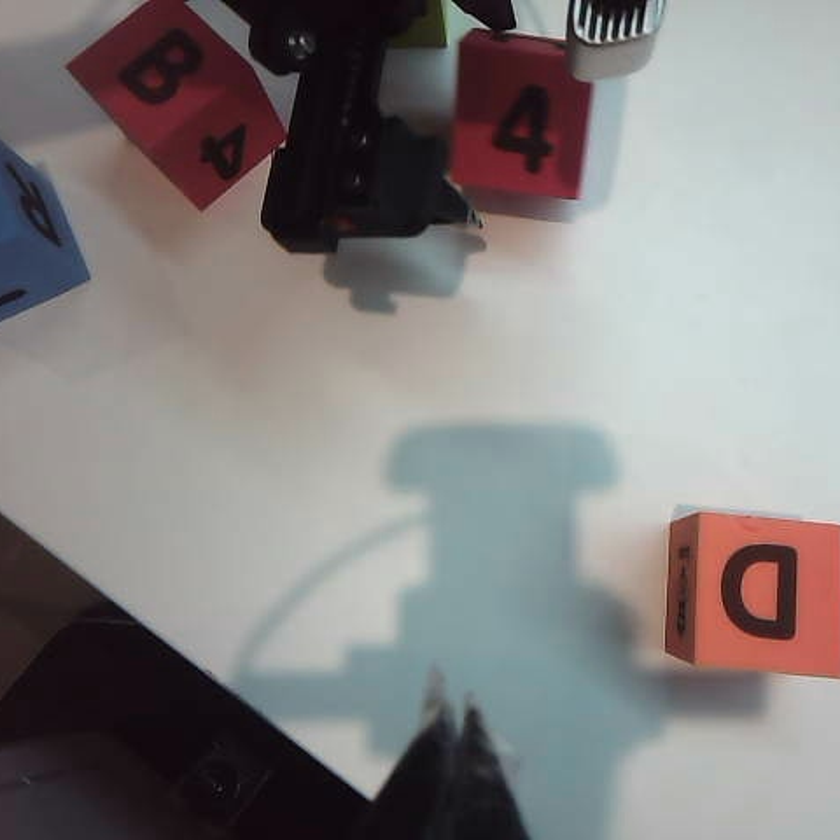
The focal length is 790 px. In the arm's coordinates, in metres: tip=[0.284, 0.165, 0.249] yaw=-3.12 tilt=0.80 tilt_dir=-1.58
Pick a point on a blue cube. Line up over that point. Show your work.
Blue cube: pixel (20, 254)
Where the gripper would land: (495, 655)
Error right in the image ≈ -0.181 m
Error up in the image ≈ 0.143 m
Image right, in the arm's axes = (cos(yaw), sin(yaw)) = (cos(-3.12), sin(-3.12)) = (-1.000, -0.022)
Image up, in the arm's axes = (-sin(yaw), cos(yaw)) = (0.022, -1.000)
Move = error right · image right + error up · image up = -0.181 · (-1.000, -0.022) + 0.143 · (0.022, -1.000) = (0.184, -0.139) m
Target = tip + move = (0.284, 0.165) + (0.184, -0.139) = (0.468, 0.026) m
Distance to move = √(0.184² + (-0.139)²) = 0.231 m
Lined up before the move (within 0.02 m)? 0.231 ≥ 0.02, so no
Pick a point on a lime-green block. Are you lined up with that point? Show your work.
Lime-green block: pixel (427, 30)
Where the gripper would land: (495, 655)
Error right in the image ≈ -0.037 m
Error up in the image ≈ 0.266 m
Image right, in the arm's axes = (cos(yaw), sin(yaw)) = (cos(-3.12), sin(-3.12)) = (-1.000, -0.022)
Image up, in the arm's axes = (-sin(yaw), cos(yaw)) = (0.022, -1.000)
Move = error right · image right + error up · image up = -0.037 · (-1.000, -0.022) + 0.266 · (0.022, -1.000) = (0.043, -0.265) m
Target = tip + move = (0.284, 0.165) + (0.043, -0.265) = (0.327, -0.100) m
Distance to move = √(0.043² + (-0.265)²) = 0.268 m
Lined up (within 0.02 m)? 0.268 ≥ 0.02, so no
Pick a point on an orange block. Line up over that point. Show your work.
Orange block: pixel (755, 581)
Where the gripper would land: (495, 655)
Error right in the image ≈ 0.089 m
Error up in the image ≈ 0.028 m
Image right, in the arm's axes = (cos(yaw), sin(yaw)) = (cos(-3.12), sin(-3.12)) = (-1.000, -0.022)
Image up, in the arm's axes = (-sin(yaw), cos(yaw)) = (0.022, -1.000)
Move = error right · image right + error up · image up = 0.089 · (-1.000, -0.022) + 0.028 · (0.022, -1.000) = (-0.088, -0.030) m
Target = tip + move = (0.284, 0.165) + (-0.088, -0.030) = (0.196, 0.135) m
Distance to move = √((-0.088)² + (-0.030)²) = 0.093 m
Lined up before the move (within 0.02 m)? 0.093 ≥ 0.02, so no
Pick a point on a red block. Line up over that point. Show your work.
Red block: pixel (182, 95)
Where the gripper would land: (495, 655)
Error right in the image ≈ -0.122 m
Error up in the image ≈ 0.203 m
Image right, in the arm's axes = (cos(yaw), sin(yaw)) = (cos(-3.12), sin(-3.12)) = (-1.000, -0.022)
Image up, in the arm's axes = (-sin(yaw), cos(yaw)) = (0.022, -1.000)
Move = error right · image right + error up · image up = -0.122 · (-1.000, -0.022) + 0.203 · (0.022, -1.000) = (0.126, -0.200) m
Target = tip + move = (0.284, 0.165) + (0.126, -0.200) = (0.410, -0.035) m
Distance to move = √(0.126² + (-0.200)²) = 0.236 m
Lined up before the move (within 0.02 m)? 0.236 ≥ 0.02, so no
